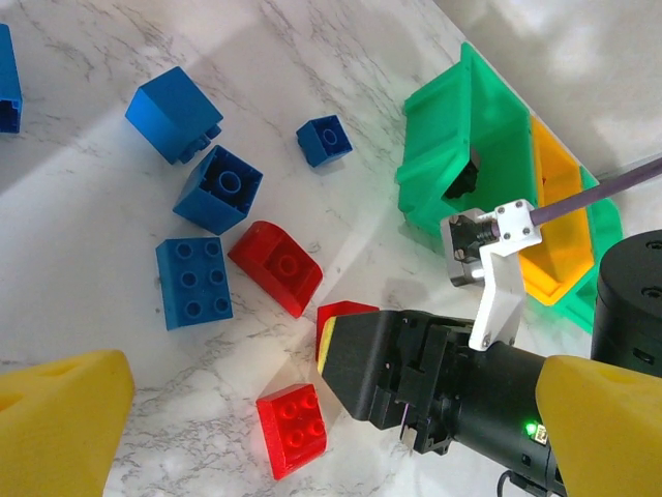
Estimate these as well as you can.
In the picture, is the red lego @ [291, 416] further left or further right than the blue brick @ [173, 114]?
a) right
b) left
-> a) right
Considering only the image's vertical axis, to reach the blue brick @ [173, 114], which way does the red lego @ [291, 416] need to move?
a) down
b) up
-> b) up
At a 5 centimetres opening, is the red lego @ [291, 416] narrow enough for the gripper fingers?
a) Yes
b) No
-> a) Yes
